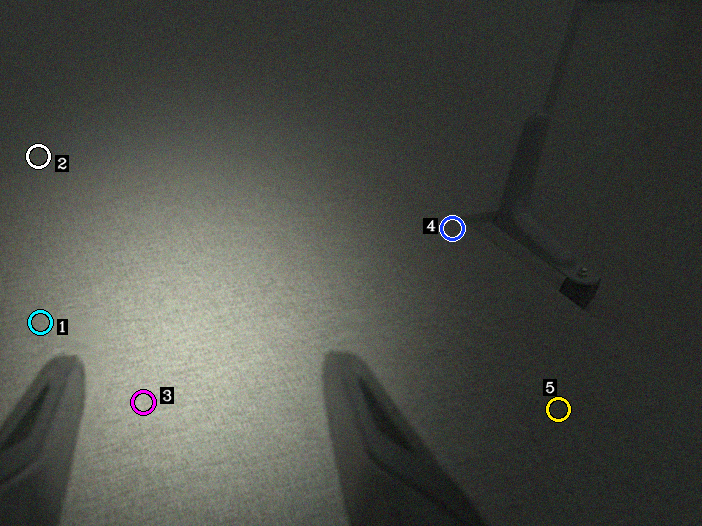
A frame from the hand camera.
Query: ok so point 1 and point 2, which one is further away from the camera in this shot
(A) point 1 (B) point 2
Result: (B)
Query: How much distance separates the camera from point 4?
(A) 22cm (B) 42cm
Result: (B)
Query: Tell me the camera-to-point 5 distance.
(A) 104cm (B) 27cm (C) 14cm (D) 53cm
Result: (B)
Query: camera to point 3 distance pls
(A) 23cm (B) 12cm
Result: (A)
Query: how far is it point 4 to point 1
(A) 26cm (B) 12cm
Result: (A)
